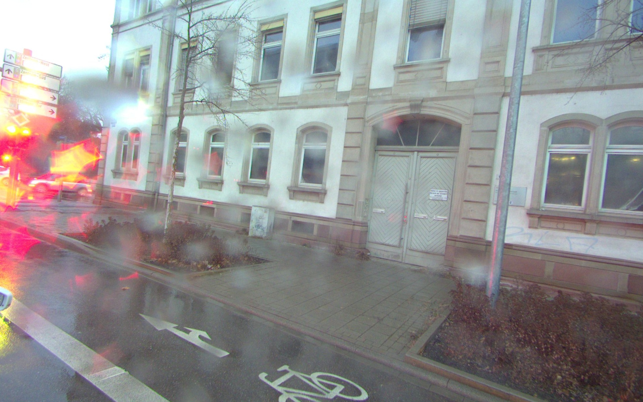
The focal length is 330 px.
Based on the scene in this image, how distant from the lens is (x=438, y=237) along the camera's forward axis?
29.8ft

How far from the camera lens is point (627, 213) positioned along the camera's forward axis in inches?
272

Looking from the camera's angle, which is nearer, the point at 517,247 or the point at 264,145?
the point at 517,247

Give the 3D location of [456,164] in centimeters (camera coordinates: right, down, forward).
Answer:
(361, -119, 894)

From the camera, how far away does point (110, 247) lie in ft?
24.9

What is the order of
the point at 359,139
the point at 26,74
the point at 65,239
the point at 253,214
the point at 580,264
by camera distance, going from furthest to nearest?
the point at 26,74 → the point at 253,214 → the point at 359,139 → the point at 65,239 → the point at 580,264

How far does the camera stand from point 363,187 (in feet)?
32.5

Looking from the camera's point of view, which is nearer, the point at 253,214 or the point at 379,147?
the point at 379,147

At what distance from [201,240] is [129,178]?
1120cm

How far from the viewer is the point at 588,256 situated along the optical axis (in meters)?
7.00

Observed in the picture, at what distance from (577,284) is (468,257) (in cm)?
221

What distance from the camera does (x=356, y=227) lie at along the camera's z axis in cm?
987

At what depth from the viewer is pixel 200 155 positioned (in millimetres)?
13860

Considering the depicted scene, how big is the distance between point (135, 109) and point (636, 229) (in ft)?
62.2

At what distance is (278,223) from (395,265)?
425cm

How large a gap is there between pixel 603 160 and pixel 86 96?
18395 mm

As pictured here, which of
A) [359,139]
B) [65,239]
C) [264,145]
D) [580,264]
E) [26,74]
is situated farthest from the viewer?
[26,74]

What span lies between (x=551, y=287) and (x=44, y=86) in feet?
62.2

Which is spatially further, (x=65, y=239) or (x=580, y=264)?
(x=65, y=239)

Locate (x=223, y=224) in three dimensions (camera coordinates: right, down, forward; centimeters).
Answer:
(-389, 54, 1289)

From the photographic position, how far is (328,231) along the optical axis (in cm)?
1036

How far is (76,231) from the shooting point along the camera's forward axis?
28.6 ft

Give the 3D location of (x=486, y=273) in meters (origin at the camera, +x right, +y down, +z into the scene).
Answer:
(3.94, 1.46, 7.93)
